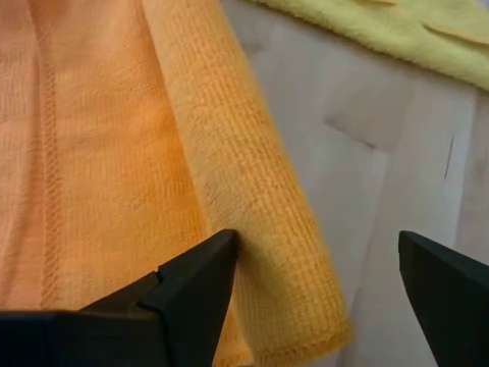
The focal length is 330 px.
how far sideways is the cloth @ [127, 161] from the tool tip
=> 8.2 cm to the left
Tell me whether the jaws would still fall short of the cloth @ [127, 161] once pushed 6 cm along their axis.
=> No
